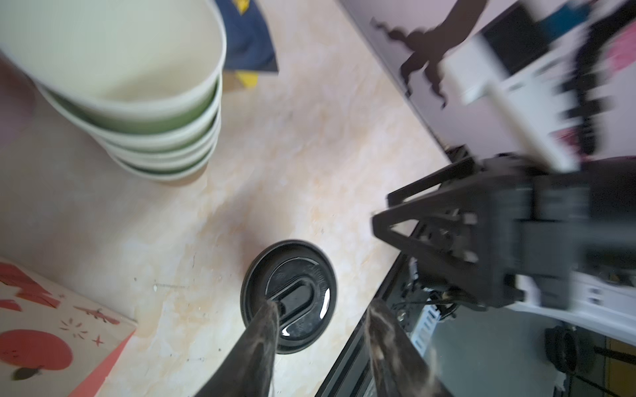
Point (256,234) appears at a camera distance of 30.3 centimetres.
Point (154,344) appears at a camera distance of 23.6 centimetres.
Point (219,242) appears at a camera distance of 28.2 centimetres.
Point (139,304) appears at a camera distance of 23.7 centimetres.
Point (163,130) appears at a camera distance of 12.8 centimetres.
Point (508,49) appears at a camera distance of 12.3 centimetres.
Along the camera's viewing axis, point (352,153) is 40.1 centimetres out.
